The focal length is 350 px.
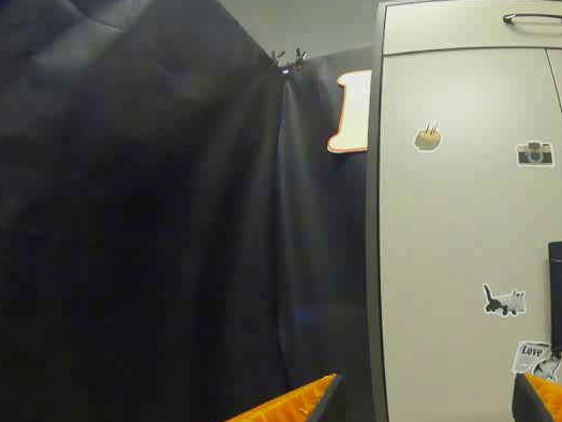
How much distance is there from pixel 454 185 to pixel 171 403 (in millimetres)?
622

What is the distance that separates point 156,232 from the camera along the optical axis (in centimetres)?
59.5

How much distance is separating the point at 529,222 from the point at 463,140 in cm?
13.6

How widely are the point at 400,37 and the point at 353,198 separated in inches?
17.74

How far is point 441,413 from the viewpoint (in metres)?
0.303

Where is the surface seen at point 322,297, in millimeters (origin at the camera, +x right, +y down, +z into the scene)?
(91, 234, 797)

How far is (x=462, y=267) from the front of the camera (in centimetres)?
32.4

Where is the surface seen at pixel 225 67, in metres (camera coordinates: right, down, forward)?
(-0.168, -0.385, 0.776)

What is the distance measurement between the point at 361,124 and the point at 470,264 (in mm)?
592

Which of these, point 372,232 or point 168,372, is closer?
point 372,232

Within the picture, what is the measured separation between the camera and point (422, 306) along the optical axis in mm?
338

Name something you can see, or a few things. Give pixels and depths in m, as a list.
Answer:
- pale grey double-door shoe cabinet (496, 265): 0.306 m
- slim handle (536, 15): 0.326 m

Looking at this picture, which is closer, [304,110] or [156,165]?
[156,165]

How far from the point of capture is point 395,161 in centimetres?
38.7

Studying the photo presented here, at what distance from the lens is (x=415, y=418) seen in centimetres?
31.7

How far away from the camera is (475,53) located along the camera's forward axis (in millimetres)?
371

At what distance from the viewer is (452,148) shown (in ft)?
1.169

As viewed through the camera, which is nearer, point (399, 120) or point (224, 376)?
point (399, 120)
